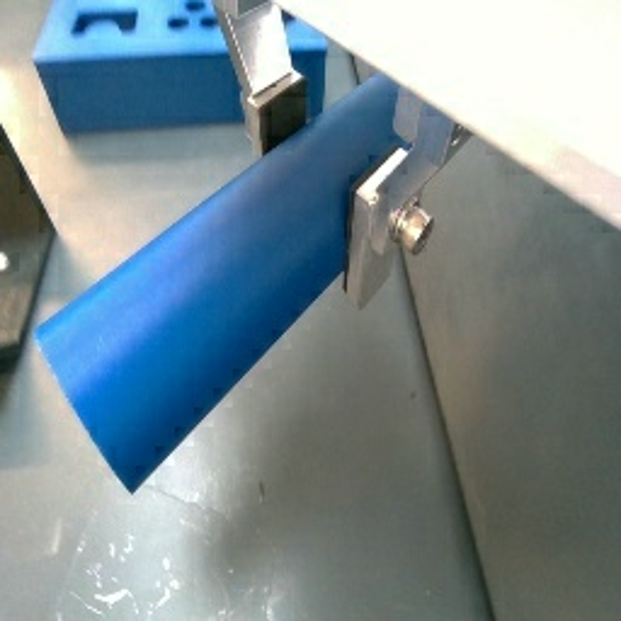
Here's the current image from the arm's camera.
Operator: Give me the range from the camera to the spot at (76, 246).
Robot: 26.9 centimetres
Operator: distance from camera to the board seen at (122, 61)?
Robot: 29.3 centimetres
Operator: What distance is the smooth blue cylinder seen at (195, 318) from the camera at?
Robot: 9.7 centimetres
